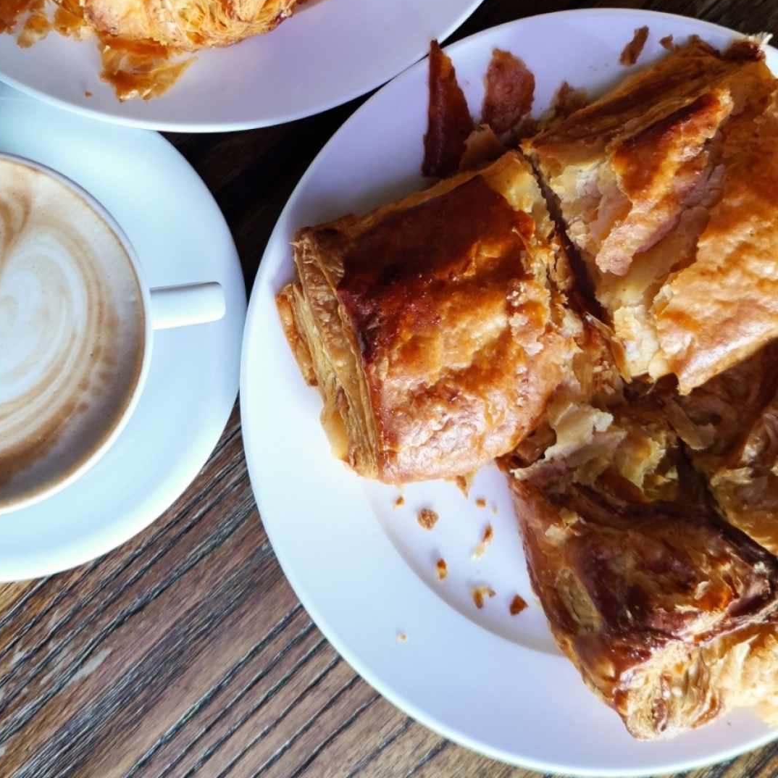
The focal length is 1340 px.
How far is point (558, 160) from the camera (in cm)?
37.6
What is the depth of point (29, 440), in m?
0.35
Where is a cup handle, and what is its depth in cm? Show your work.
Pixel: (187, 305)
Endpoints: (151, 311), (224, 298)
Apparent size = √((224 − 151)² + (311 − 298)²) = 74 px
True size ≈ 2.0 cm
Distance = focal length × true size / apparent size = 1340 × 2.0 / 74 = 36.2 cm
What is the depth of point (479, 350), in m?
0.36
